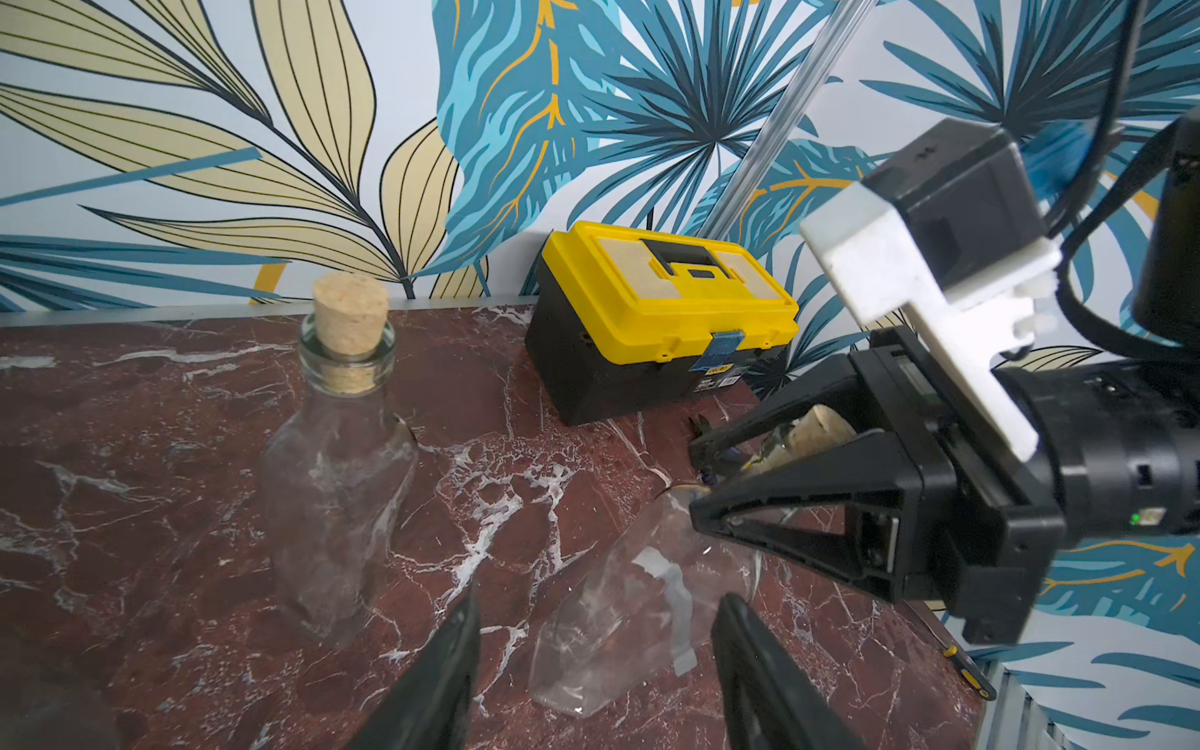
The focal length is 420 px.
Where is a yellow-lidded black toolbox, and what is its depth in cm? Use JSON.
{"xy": [660, 310], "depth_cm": 42.2}
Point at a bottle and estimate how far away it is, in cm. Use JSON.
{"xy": [339, 457], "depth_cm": 16.9}
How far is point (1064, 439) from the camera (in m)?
0.14
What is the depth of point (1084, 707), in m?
0.53
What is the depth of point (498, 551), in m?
0.39
